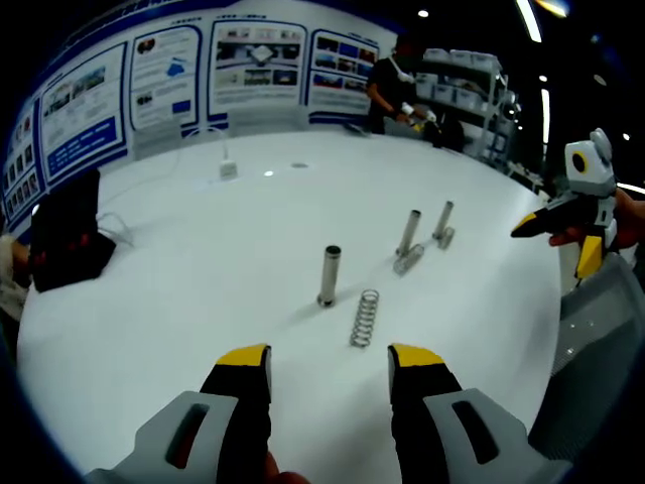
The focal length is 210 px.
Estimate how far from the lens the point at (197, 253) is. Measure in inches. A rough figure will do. Approx. 8 in.
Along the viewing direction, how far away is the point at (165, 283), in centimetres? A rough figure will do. Approx. 17 cm.
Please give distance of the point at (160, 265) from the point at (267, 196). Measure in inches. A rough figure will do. Approx. 8 in.
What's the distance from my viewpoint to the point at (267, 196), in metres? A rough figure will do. Approx. 0.34 m.
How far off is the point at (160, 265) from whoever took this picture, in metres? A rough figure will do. Approx. 0.19 m.
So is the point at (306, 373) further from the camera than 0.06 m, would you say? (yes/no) Yes.
